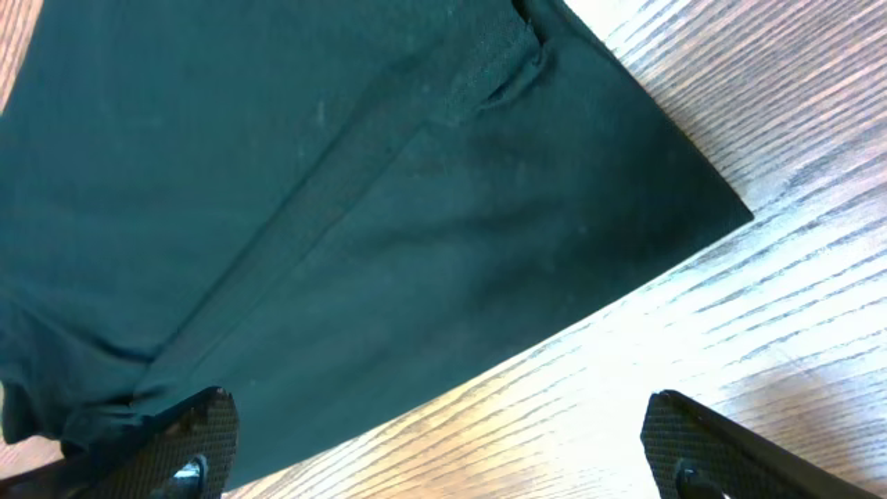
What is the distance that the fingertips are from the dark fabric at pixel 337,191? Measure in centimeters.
15.6cm
